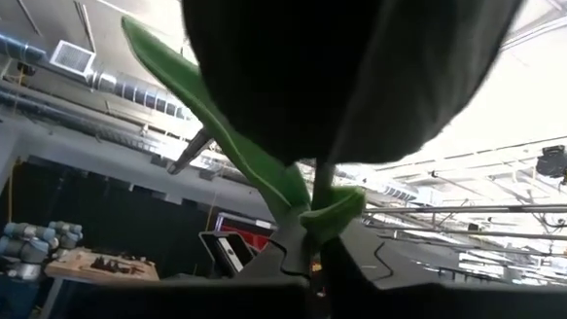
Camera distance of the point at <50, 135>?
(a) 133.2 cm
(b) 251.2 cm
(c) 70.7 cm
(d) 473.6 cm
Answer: d
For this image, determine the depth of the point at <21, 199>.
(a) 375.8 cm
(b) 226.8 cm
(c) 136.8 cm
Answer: a
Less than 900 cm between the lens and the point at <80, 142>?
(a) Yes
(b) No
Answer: a
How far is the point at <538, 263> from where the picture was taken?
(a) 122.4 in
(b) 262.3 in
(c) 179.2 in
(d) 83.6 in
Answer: c
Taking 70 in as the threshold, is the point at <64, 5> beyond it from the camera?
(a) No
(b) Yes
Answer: b
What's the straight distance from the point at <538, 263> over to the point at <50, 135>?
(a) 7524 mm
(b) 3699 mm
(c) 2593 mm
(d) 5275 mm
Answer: a
